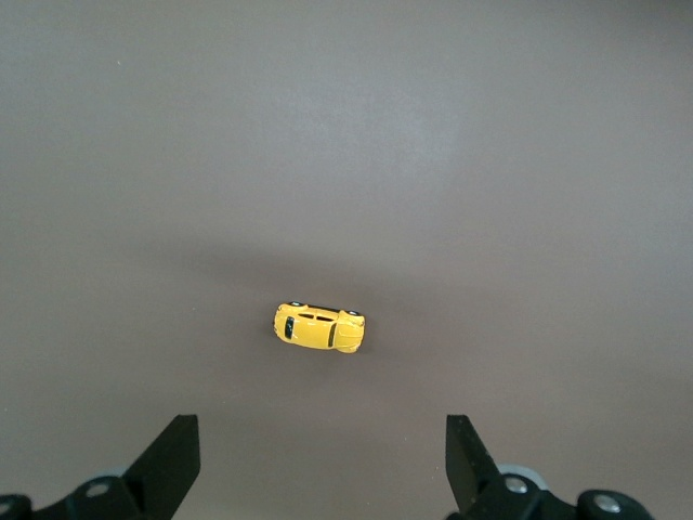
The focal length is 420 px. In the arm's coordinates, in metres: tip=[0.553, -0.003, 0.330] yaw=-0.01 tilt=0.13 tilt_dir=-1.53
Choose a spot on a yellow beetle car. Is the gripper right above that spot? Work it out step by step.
Yellow beetle car: at (306, 325)
Going straight down, the gripper lands at: (339, 256)
Gap right in the image: about -0.037 m
Gap up in the image: about -0.070 m
Image right, in the arm's axes = (cos(yaw), sin(yaw)) = (cos(-0.01), sin(-0.01)) = (1.000, -0.010)
Image up, in the arm's axes = (-sin(yaw), cos(yaw)) = (0.010, 1.000)
Move = gap right * image right + gap up * image up = -0.037 * (1.000, -0.010) + (-0.070) * (0.010, 1.000) = (-0.038, -0.070) m
Target = tip + move = (0.553, -0.003) + (-0.038, -0.070) = (0.515, -0.073) m
Distance to move = sqrt((-0.038)^2 + (-0.070)^2) = 0.080 m
Lined up (within 0.02 m)? 0.080 >= 0.02, so no
